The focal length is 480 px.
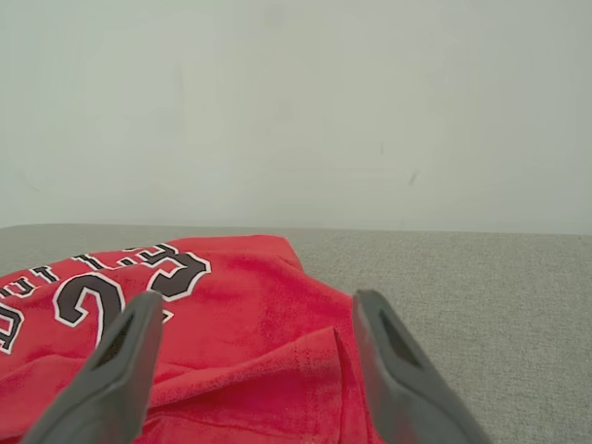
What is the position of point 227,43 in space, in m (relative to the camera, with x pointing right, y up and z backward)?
(-0.075, 0.196, -0.530)

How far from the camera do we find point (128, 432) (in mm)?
79

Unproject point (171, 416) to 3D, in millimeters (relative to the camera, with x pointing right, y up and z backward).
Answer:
(-56, -88, -207)

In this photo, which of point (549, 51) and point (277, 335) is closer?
point (277, 335)

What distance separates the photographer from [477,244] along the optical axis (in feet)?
1.268

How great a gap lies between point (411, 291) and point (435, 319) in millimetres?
35

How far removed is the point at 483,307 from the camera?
303mm

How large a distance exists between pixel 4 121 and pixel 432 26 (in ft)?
1.934

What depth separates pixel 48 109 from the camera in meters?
0.640

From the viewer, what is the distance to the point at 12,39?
609 mm

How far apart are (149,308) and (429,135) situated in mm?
464

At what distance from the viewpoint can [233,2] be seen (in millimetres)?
510

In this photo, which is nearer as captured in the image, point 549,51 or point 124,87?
point 549,51

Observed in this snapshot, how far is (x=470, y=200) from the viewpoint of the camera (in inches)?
20.91

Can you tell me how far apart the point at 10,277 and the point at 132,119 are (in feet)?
1.050

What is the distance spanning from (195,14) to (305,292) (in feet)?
1.286

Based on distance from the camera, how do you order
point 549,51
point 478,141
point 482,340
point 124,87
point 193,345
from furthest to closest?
1. point 124,87
2. point 478,141
3. point 549,51
4. point 482,340
5. point 193,345

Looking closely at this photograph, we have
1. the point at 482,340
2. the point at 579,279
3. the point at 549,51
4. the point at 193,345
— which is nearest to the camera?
the point at 193,345

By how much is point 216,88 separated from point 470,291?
373mm

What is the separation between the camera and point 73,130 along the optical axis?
64.2cm

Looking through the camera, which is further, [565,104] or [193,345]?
[565,104]

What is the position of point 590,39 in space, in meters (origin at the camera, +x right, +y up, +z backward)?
(0.260, 0.161, -0.437)

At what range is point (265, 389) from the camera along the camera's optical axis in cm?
20.4
